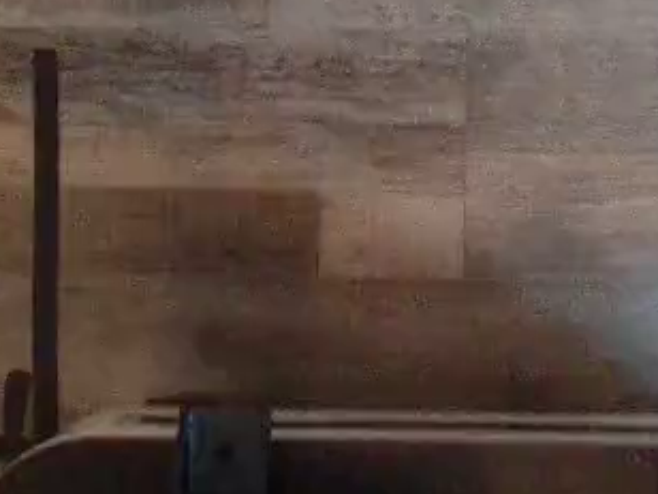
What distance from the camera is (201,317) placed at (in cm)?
96.9

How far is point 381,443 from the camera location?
641 mm

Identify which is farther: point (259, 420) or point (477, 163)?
point (477, 163)

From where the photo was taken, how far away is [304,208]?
960 millimetres

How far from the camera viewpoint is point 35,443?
98.3 cm

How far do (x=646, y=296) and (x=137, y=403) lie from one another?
0.384 metres

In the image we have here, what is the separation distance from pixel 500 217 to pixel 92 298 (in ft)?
1.023

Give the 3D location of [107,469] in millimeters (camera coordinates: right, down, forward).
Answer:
(-109, 109, 648)

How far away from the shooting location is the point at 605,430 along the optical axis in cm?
65.0

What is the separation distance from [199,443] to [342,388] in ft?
1.155

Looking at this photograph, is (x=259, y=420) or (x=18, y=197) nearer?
(x=259, y=420)

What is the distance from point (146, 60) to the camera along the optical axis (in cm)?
96.7

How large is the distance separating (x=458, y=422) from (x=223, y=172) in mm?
356

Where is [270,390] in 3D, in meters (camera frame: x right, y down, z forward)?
(-0.044, 0.106, 0.966)

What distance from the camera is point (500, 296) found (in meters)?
0.949

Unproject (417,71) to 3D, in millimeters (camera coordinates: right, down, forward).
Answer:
(66, -130, 950)

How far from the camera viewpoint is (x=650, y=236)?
3.081ft

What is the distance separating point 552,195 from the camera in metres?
0.944

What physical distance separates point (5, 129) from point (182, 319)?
0.198m

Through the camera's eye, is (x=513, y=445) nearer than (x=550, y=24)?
Yes

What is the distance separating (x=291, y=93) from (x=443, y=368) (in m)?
0.233
